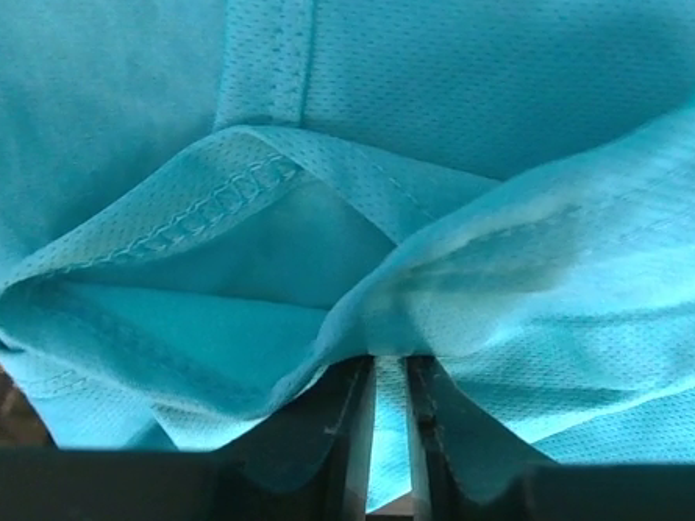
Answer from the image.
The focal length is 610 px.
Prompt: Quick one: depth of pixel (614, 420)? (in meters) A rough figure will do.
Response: Roughly 0.14 metres.

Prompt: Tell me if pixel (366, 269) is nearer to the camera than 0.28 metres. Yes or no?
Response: Yes.

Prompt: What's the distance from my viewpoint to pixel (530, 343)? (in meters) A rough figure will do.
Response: Around 0.13 metres.

